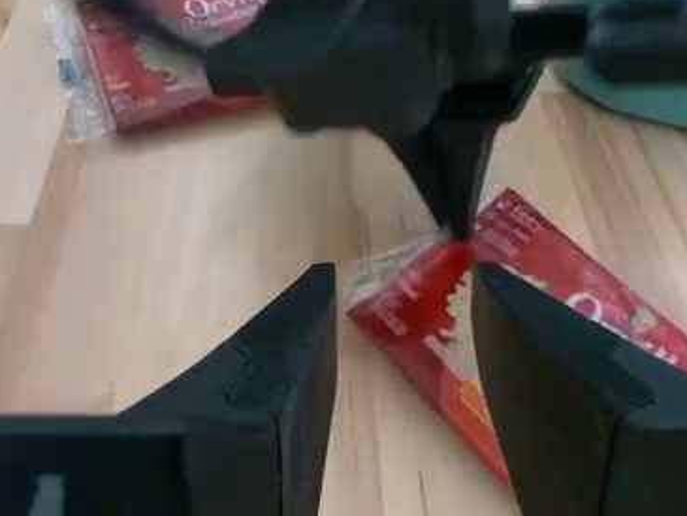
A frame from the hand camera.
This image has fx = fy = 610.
> Along the tool's pointing axis, how far past the tip is the red popcorn bag at (x=409, y=302)? A rough figure will do.
12 cm
> Along the tool's pointing axis, how far past the tip is the packet at (x=134, y=91)? A rough figure will do.
19 cm
> Is the packet at (x=134, y=91) leftward or rightward of the gripper?
left
